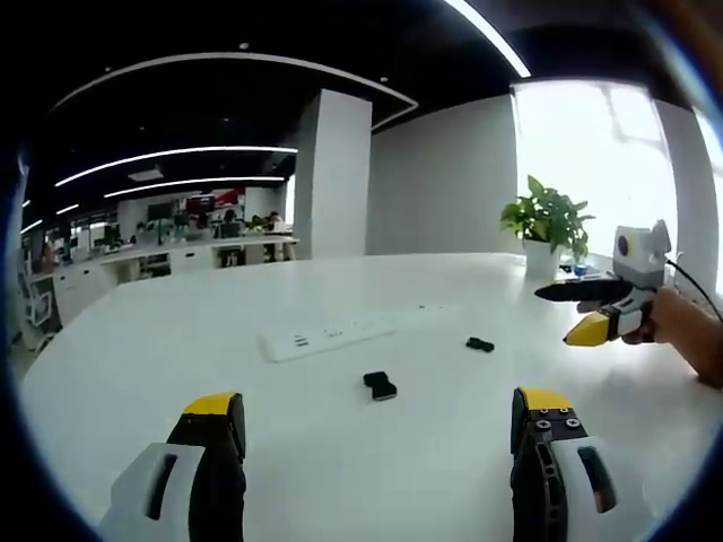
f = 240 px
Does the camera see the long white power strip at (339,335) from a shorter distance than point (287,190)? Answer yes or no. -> Yes
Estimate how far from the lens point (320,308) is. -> Roughly 35.5 centimeters
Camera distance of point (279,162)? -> Roughly 449.3 centimeters
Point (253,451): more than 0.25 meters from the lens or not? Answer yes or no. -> No
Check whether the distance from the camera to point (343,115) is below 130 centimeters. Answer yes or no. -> No
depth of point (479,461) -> Roughly 10.6 centimeters
